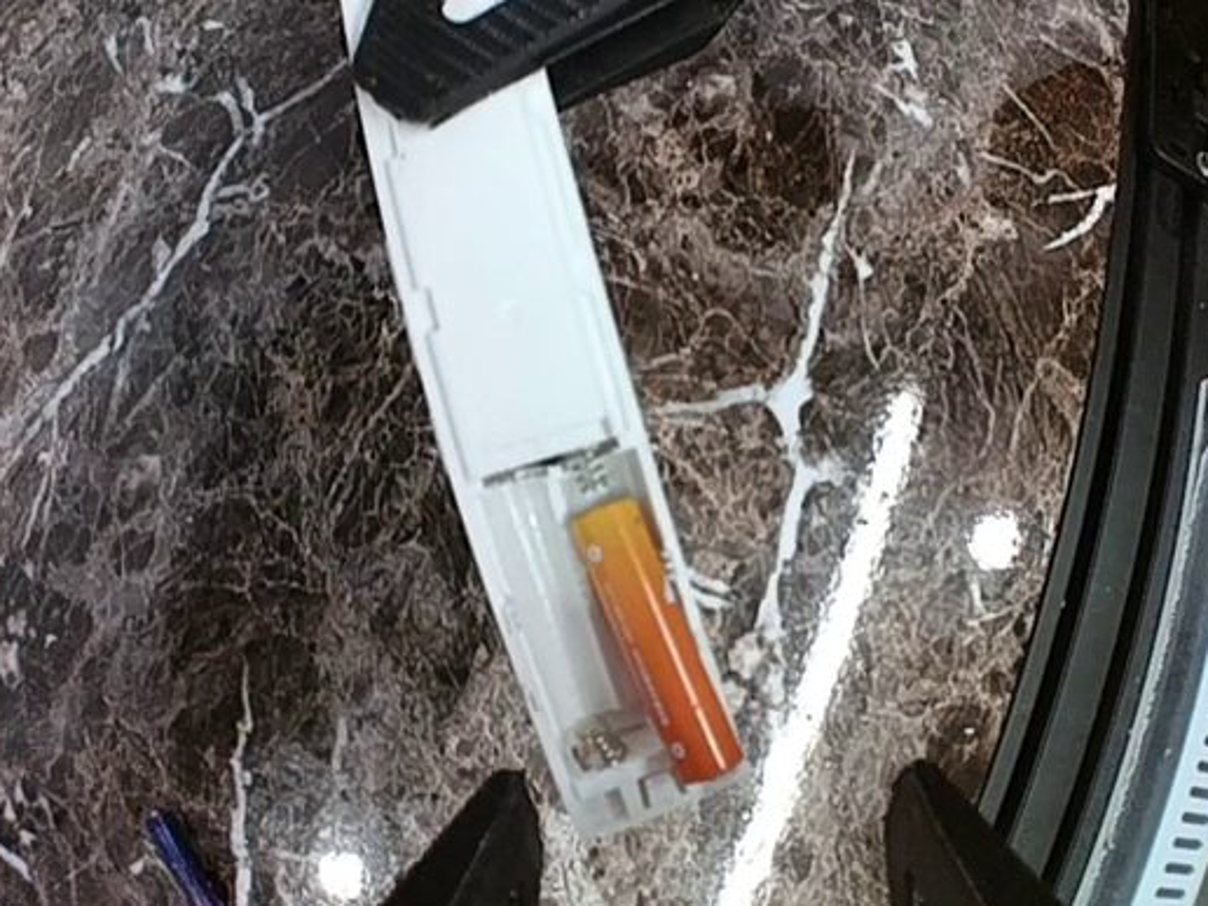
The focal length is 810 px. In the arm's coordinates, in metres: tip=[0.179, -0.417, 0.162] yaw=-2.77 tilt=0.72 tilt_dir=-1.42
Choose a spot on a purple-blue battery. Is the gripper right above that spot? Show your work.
Purple-blue battery: at (172, 848)
Spot straight below the gripper: (696, 781)
Offset right in the picture ≈ -0.146 m
Offset up in the picture ≈ -0.062 m
Picture right, in the arm's axes = (cos(yaw), sin(yaw)) = (cos(-2.77), sin(-2.77)) = (-0.932, -0.363)
Picture up, in the arm's axes = (-sin(yaw), cos(yaw)) = (0.363, -0.932)
Move = offset right × picture right + offset up × picture up = -0.146 × (-0.932, -0.363) + (-0.062) × (0.363, -0.932) = (0.114, 0.111) m
Goal = tip + move = (0.179, -0.417) + (0.114, 0.111) = (0.293, -0.306) m
Length of the move = √(0.114² + 0.111²) = 0.159 m
Lined up (within 0.02 m)? 0.159 ≥ 0.02, so no
